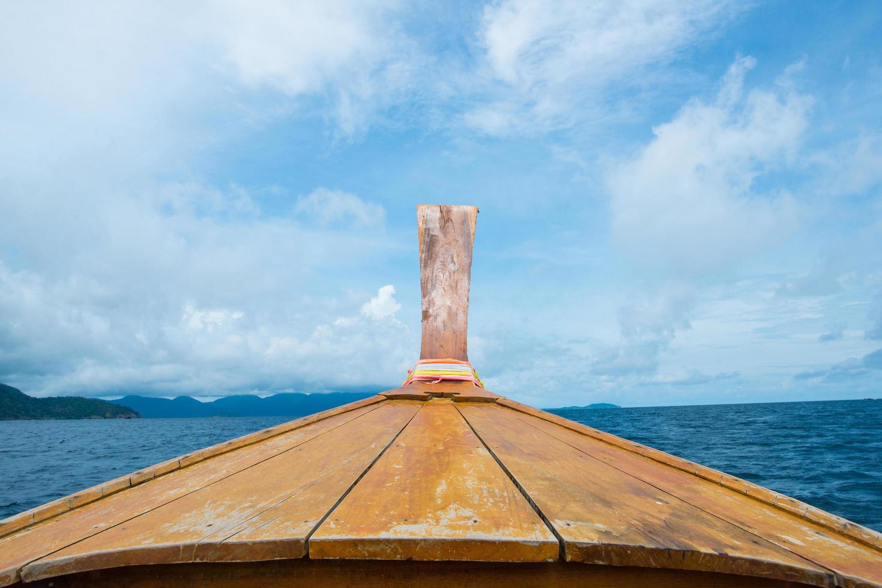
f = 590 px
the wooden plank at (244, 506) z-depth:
1.92 m
